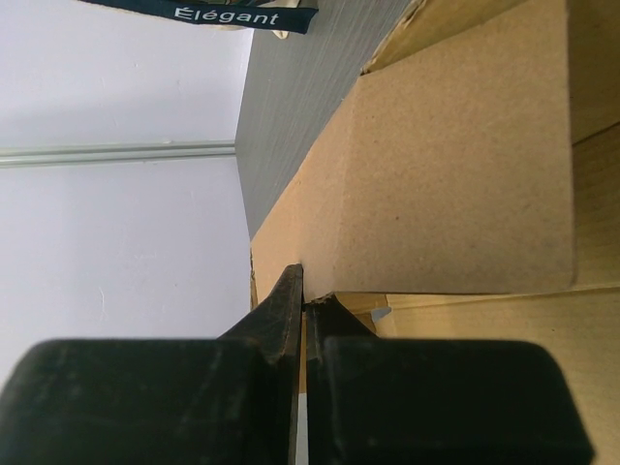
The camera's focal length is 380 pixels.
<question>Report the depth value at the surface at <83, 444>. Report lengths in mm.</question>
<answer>29 mm</answer>
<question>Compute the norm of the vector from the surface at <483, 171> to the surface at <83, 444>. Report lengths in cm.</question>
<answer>7 cm</answer>
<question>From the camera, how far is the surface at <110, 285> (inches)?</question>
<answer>29 in</answer>
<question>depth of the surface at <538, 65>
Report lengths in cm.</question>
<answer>7 cm</answer>
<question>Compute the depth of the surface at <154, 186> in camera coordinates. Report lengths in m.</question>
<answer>0.81 m</answer>
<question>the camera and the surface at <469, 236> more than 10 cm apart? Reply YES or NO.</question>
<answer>NO</answer>
